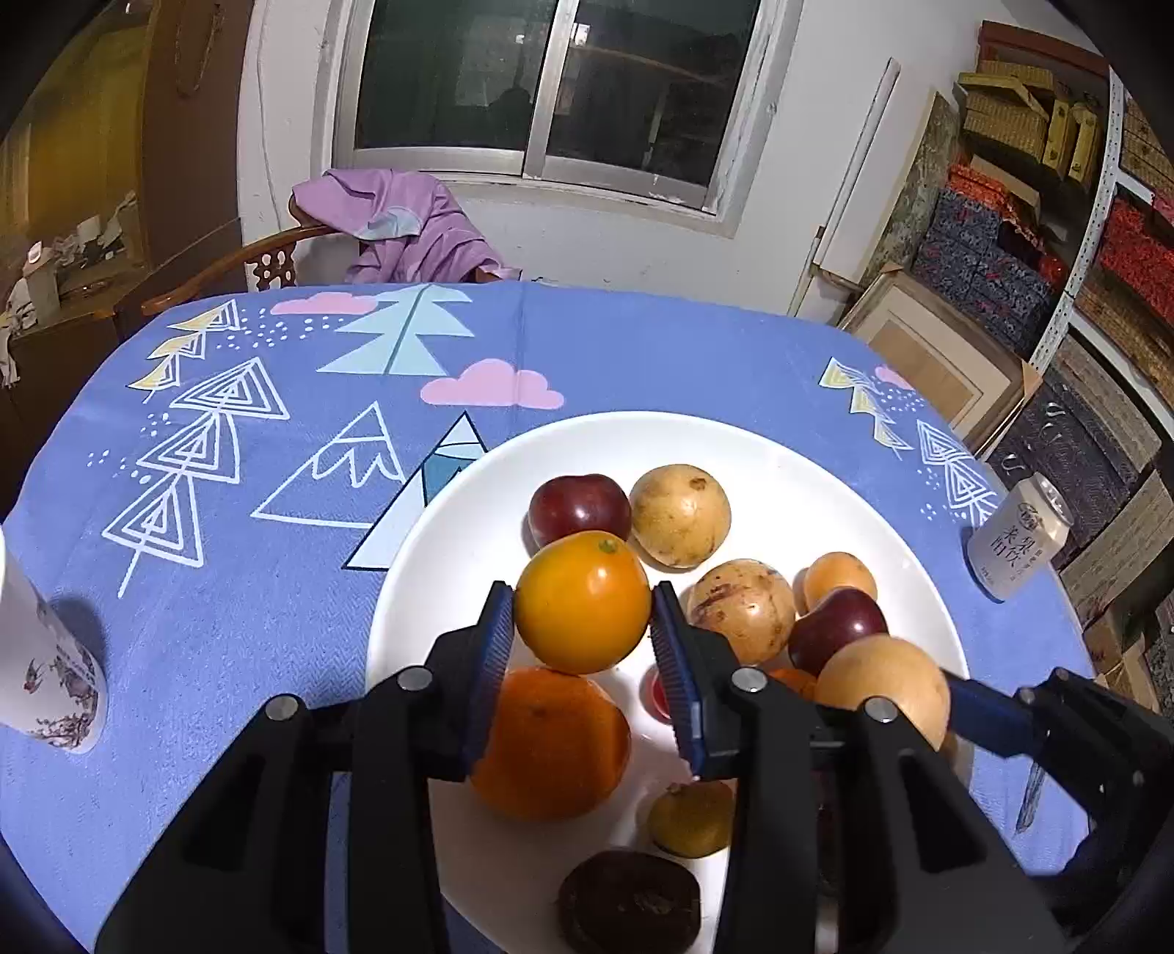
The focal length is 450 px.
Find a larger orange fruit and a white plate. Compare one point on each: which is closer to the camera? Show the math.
Larger orange fruit: at (585, 597), depth ~ 10.3 cm
White plate: at (417, 601), depth ~ 13.8 cm
Depths: 10.3 < 13.8
Answer: larger orange fruit
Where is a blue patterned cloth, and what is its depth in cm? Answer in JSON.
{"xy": [205, 518], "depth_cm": 16.7}
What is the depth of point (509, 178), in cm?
100.1
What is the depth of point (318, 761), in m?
0.060
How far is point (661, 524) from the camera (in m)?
0.181
